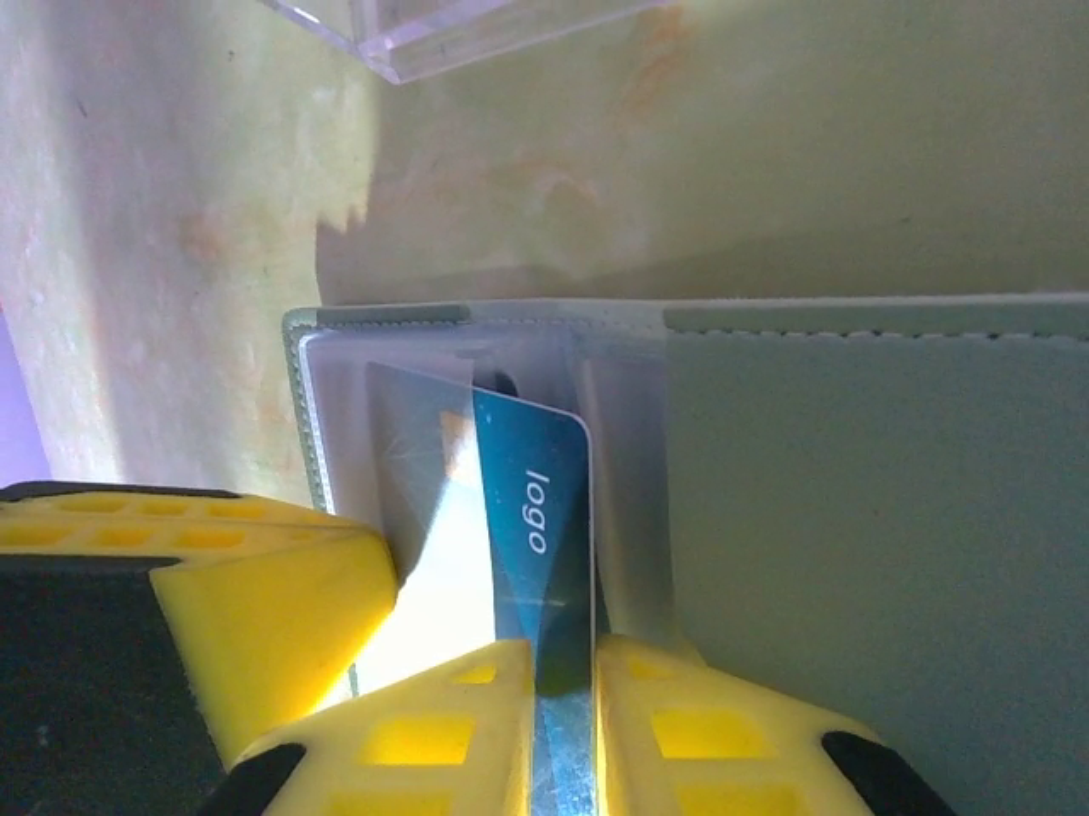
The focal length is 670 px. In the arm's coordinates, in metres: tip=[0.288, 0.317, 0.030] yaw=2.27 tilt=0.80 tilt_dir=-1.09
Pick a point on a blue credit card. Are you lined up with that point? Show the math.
Blue credit card: at (536, 493)
Where the gripper would land if it went straight down: (561, 668)
Gap right in the image ≈ -0.004 m
Gap up in the image ≈ 0.025 m
Image right, in the arm's axes = (cos(yaw), sin(yaw)) = (cos(2.27), sin(2.27)) = (-0.644, 0.765)
Image up, in the arm's axes = (-sin(yaw), cos(yaw)) = (-0.765, -0.644)
Move = gap right × image right + gap up × image up = -0.004 × (-0.644, 0.765) + 0.025 × (-0.765, -0.644) = (-0.017, -0.019) m
Target = tip + move = (0.288, 0.317) + (-0.017, -0.019) = (0.271, 0.298) m
Length of the move = √((-0.017)² + (-0.019)²) = 0.025 m
Lined up (within 0.02 m)? 0.025 ≥ 0.02, so no
